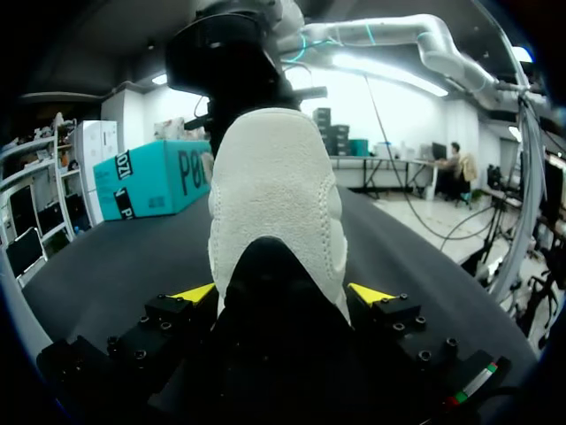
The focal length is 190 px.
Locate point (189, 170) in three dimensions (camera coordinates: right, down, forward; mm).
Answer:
(-231, -115, 408)

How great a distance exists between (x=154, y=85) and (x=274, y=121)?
4094 millimetres

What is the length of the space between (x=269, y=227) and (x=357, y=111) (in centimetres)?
342.3

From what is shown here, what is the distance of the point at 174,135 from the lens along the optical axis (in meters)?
2.745

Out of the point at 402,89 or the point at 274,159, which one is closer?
the point at 274,159

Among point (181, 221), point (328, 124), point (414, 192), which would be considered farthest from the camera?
point (414, 192)

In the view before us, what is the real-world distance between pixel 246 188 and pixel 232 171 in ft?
0.037

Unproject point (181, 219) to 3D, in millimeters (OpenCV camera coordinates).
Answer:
(-195, 4, 321)

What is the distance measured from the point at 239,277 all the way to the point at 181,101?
376.2cm

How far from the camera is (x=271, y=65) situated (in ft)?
0.347

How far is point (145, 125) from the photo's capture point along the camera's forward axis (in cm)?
259.5

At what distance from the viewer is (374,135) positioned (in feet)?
9.245

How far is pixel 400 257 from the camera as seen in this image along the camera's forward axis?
0.166 meters

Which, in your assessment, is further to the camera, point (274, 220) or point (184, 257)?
point (184, 257)

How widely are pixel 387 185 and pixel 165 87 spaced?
478.4 cm

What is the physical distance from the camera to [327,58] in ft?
7.361

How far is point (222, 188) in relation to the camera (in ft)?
0.278

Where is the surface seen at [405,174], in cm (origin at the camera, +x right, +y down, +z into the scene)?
(246.9, -85.8, 314.6)

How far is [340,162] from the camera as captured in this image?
10.077 ft

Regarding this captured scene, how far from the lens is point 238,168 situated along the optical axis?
83 mm

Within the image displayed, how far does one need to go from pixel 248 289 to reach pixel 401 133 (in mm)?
3929

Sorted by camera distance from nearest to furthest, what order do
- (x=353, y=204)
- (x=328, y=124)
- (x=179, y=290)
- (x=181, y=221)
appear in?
1. (x=179, y=290)
2. (x=181, y=221)
3. (x=353, y=204)
4. (x=328, y=124)
